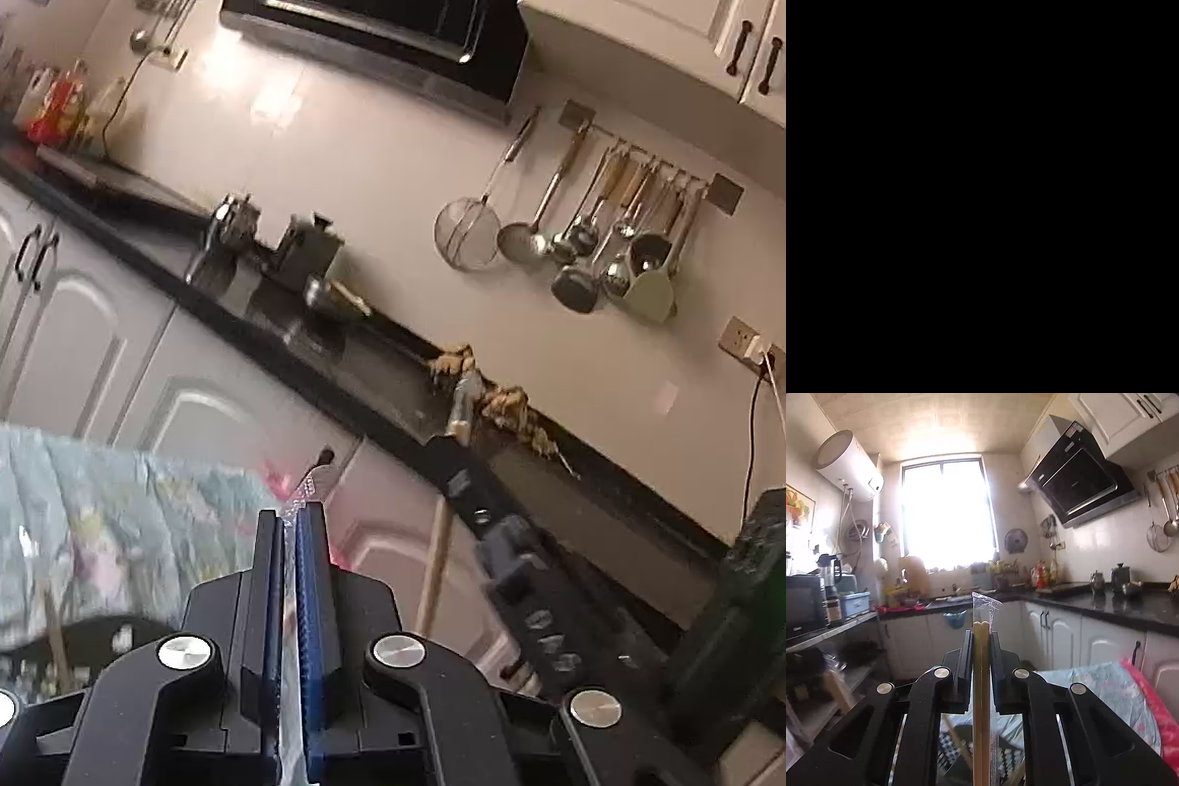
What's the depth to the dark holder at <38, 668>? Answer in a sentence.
It's roughly 0.27 m from the lens.
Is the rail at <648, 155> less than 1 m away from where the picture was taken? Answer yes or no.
No
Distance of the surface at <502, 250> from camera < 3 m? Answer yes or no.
Yes
